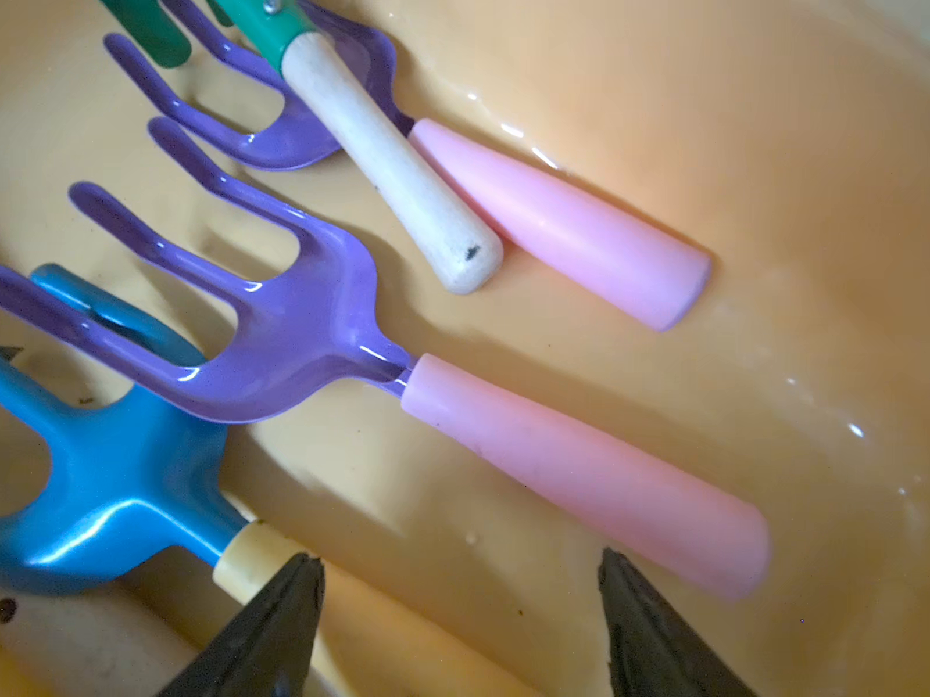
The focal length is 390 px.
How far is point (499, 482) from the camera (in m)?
0.125
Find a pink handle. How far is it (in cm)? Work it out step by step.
Position in the image: (633, 497)
Edge pixels: (406, 386), (766, 566)
Apparent span = √((766 - 406)² + (566 - 386)²) = 402 px
Real span ≈ 10.5 cm
Depth = focal length · real span / apparent span = 390 · 10.5 / 402 = 10.2 cm
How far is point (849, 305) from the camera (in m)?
0.111
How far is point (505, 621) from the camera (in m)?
0.118
